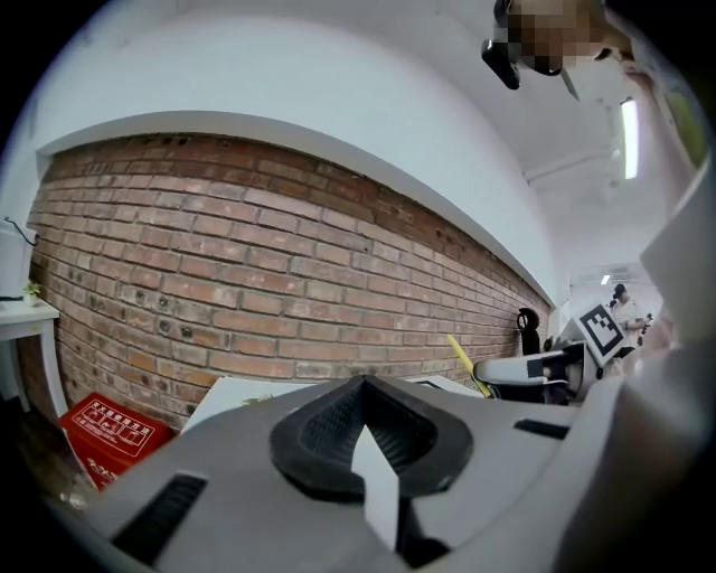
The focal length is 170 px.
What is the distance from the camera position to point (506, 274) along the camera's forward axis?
1010 millimetres

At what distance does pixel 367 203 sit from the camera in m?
0.559

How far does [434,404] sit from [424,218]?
0.741 metres

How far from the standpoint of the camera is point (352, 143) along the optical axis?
0.388 metres

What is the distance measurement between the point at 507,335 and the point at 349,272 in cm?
129.1

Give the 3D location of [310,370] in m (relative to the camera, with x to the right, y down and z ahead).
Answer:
(-0.144, 0.242, 0.453)

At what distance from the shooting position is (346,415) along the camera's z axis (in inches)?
3.18

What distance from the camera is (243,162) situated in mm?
391

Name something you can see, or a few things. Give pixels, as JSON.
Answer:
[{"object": "knife", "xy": [460, 354]}]

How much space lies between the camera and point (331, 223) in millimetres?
503

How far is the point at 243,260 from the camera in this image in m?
0.398

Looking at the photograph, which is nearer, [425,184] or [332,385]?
[332,385]

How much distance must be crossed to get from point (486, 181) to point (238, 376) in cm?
136.9

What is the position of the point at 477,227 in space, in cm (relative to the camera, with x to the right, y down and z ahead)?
(53.3, -27.6, 65.3)

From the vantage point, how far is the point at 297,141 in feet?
1.247

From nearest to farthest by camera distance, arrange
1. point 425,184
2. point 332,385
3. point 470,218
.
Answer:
point 332,385 < point 425,184 < point 470,218

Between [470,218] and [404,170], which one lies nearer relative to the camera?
[404,170]

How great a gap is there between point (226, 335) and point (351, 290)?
37.8 cm
